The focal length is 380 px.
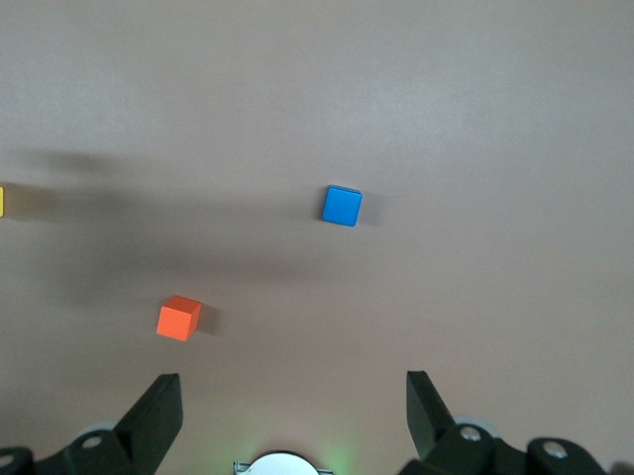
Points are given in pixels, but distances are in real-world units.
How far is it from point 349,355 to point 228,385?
22.3 centimetres

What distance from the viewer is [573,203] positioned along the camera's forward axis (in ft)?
1.908

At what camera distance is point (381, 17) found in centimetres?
53.9

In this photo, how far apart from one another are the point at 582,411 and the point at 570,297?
215 mm

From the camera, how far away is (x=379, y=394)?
2.196ft

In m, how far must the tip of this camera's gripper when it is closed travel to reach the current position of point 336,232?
0.453

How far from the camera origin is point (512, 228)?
59.5 cm

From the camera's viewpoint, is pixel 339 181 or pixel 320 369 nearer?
pixel 339 181

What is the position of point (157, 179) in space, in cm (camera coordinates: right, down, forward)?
(-25.7, -9.4, 60.5)

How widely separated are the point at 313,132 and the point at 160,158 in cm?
24.3

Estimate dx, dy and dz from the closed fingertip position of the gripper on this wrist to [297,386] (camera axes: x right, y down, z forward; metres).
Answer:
(-0.028, 0.200, 0.510)

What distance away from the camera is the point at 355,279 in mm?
626

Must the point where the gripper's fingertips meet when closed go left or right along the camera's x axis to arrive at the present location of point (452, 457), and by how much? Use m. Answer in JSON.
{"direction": "right", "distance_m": 0.044}

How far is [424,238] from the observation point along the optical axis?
0.605m

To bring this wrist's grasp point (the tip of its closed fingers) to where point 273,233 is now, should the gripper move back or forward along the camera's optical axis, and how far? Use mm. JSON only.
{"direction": "forward", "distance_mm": 452}

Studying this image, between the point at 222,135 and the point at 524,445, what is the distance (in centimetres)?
74.4

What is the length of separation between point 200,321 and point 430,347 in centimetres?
39.3

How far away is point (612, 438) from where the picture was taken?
0.666 meters

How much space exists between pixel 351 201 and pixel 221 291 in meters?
0.269

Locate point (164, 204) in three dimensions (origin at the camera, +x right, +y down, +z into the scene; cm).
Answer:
(-24.8, -5.6, 61.3)

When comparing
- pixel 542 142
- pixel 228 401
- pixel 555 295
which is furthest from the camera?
pixel 228 401

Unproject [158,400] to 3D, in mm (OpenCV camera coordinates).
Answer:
(-54, 54, 128)

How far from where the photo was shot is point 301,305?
640 mm

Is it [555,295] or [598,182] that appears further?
[555,295]

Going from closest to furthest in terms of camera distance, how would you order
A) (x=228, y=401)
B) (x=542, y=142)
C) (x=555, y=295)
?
(x=542, y=142) → (x=555, y=295) → (x=228, y=401)

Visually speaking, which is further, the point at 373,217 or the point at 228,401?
the point at 228,401

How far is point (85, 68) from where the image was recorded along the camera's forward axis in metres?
0.573
